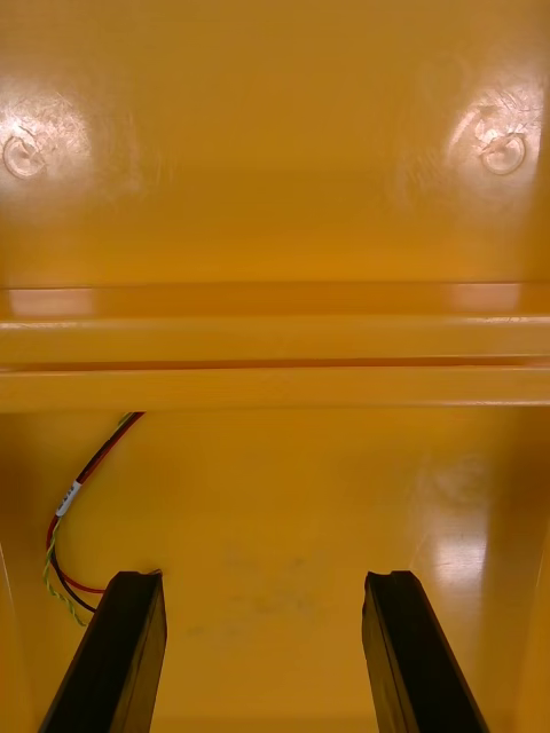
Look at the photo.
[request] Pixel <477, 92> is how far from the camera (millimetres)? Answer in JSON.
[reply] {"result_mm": 191}
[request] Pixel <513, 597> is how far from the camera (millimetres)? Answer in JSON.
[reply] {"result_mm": 260}
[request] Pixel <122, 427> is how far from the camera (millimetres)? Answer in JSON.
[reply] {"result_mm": 227}
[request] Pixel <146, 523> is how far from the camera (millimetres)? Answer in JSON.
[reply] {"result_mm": 243}
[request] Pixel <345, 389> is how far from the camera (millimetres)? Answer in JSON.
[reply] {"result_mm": 157}
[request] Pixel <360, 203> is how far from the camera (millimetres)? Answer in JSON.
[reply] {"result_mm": 203}
